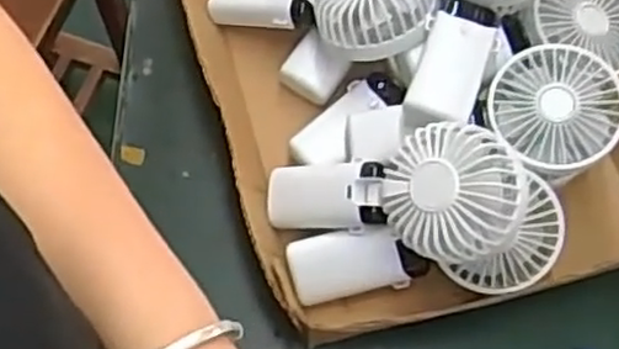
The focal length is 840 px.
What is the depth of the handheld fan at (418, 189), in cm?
56.0
